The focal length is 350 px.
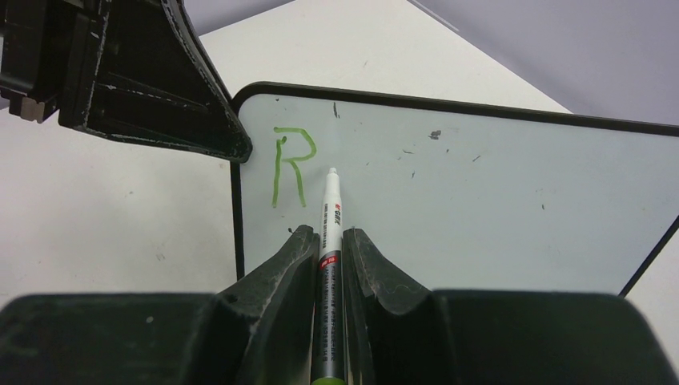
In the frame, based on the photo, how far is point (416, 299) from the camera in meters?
0.072

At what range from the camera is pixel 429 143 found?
0.197 m

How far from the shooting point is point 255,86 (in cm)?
17.9

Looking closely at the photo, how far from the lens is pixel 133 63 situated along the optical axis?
0.148 metres

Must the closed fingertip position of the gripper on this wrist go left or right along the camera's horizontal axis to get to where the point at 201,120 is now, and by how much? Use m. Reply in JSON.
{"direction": "left", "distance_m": 0.065}

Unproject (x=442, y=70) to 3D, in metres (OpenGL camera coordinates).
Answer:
(0.164, 0.189, -0.538)

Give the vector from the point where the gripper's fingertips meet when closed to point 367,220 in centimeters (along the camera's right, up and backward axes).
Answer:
(2.3, 0.0, -7.6)

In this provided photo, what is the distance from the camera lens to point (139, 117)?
160mm

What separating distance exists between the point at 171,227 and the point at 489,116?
314mm

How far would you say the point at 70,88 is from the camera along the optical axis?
0.454 feet

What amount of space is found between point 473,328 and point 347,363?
7.3 centimetres

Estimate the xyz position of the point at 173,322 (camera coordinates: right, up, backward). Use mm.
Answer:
(-14, -11, -30)

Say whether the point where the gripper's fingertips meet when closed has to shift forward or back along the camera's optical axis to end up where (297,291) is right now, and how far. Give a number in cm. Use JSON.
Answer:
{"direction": "back", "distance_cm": 6.7}

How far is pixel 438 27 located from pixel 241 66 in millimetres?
346

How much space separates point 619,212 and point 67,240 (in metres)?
0.464

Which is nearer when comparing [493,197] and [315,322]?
[315,322]

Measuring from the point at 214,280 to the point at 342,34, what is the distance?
16.88 inches

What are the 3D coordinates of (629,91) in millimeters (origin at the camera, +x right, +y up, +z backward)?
(397, 137, -464)

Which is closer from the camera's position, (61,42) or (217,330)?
(217,330)

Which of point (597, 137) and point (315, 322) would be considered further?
point (597, 137)

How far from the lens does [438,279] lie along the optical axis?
253 millimetres

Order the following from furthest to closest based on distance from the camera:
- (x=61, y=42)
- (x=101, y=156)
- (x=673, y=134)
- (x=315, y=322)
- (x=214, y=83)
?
(x=101, y=156) > (x=673, y=134) > (x=214, y=83) > (x=61, y=42) > (x=315, y=322)

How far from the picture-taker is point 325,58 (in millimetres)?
523

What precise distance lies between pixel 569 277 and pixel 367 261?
22.4 cm

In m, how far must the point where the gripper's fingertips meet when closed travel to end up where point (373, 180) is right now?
0.069

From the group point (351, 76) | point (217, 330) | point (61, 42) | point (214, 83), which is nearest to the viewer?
point (217, 330)

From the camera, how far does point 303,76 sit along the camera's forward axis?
0.498 metres
